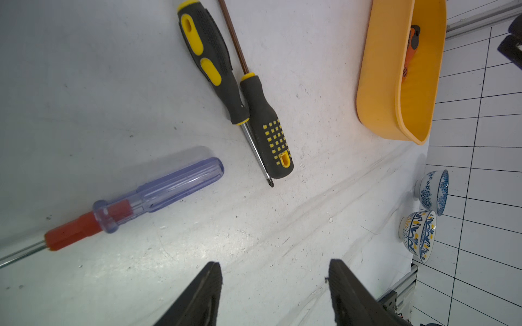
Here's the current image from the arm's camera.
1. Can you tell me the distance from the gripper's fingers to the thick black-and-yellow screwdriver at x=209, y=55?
13.2cm.
